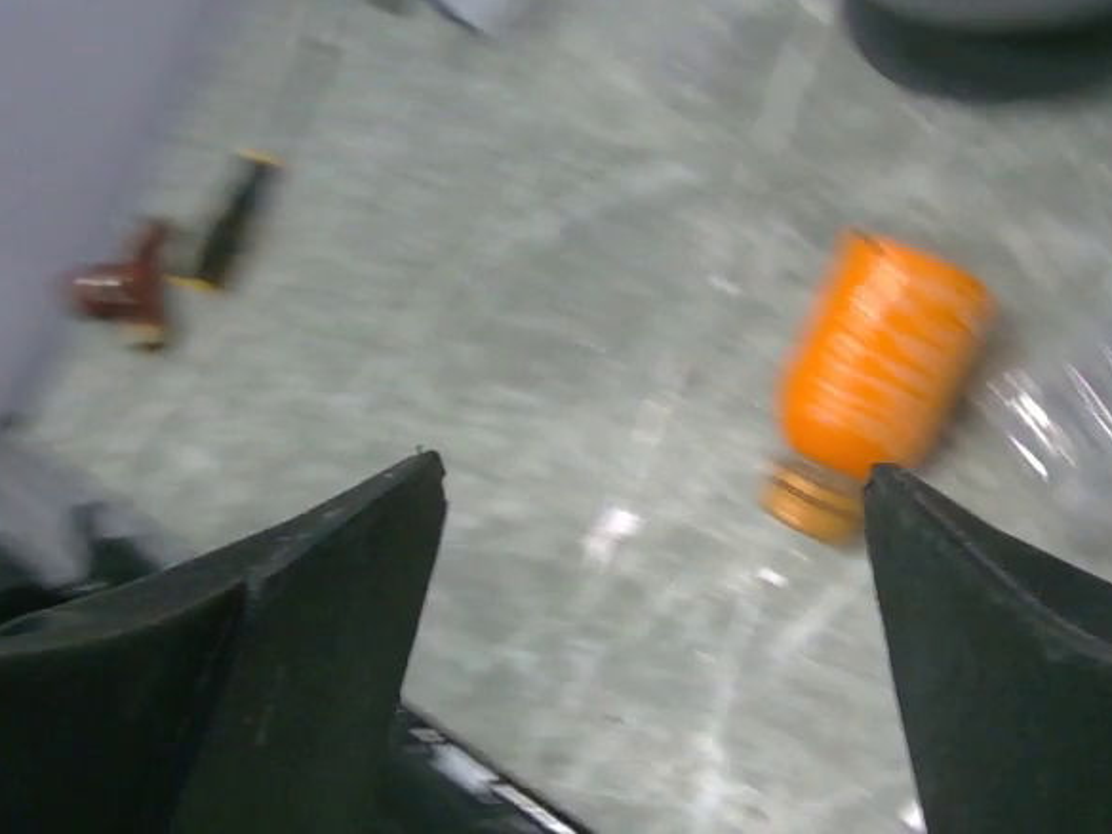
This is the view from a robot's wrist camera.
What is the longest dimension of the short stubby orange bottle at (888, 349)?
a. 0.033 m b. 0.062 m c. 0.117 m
c.
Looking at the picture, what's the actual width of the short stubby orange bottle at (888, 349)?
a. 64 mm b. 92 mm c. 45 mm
a.
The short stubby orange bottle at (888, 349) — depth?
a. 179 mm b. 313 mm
b.
